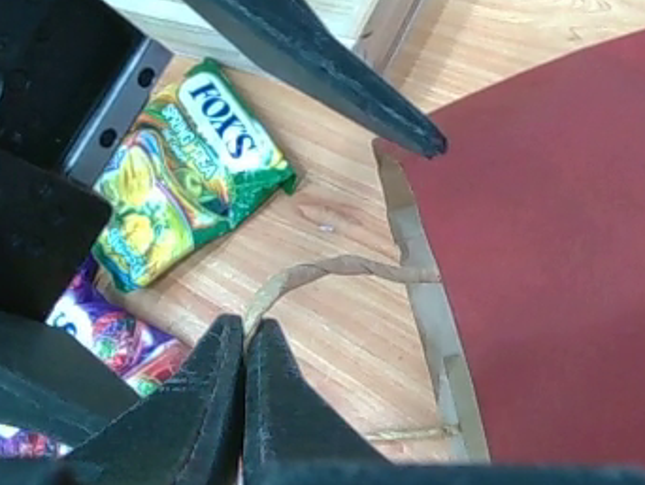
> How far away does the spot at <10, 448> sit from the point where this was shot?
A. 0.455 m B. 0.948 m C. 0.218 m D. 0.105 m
A
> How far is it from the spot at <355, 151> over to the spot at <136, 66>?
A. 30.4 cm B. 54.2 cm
A
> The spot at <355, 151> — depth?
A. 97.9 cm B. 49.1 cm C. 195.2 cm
B
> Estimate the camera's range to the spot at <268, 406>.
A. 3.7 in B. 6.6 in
A
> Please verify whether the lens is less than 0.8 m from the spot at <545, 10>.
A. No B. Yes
B
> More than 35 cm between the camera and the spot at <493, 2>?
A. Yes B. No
A
